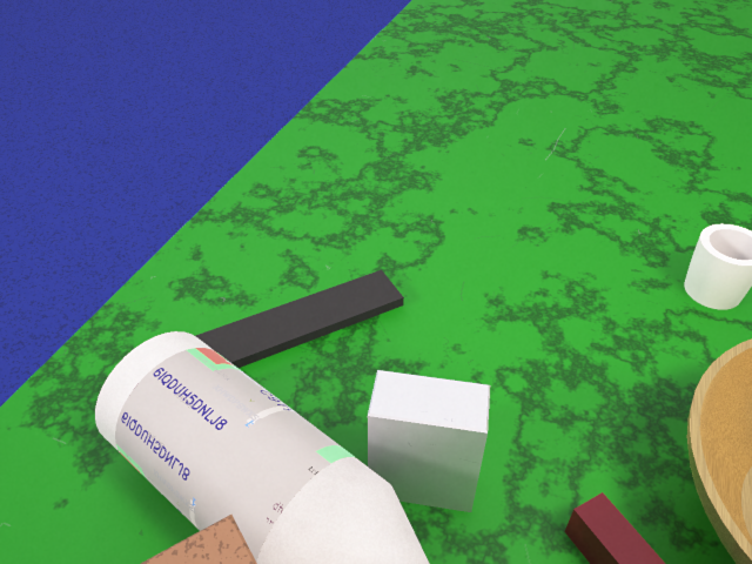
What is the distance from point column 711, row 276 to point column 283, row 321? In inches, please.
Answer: About 9.5 inches.
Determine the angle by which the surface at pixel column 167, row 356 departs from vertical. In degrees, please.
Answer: About 82 deg.
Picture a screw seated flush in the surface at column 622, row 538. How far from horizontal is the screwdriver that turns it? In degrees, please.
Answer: About 90 deg.
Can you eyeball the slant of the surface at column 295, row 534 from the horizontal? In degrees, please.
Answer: About 30 deg.
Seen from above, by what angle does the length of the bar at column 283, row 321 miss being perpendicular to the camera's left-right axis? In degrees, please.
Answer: About 62 deg.
